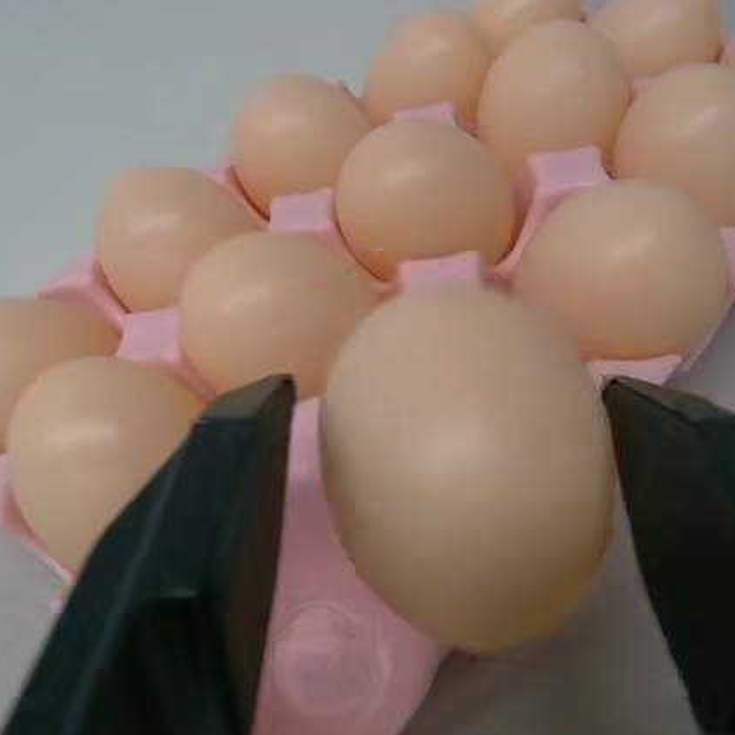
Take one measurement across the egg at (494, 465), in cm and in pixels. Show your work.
True span ≈ 4.0 cm
Endpoints: (326, 492), (610, 447)
Span in the image = sqrt((610 - 326)^2 + (492 - 447)^2) = 288 px
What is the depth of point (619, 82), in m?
0.176
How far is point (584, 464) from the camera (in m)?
0.087
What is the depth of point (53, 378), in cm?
12.5
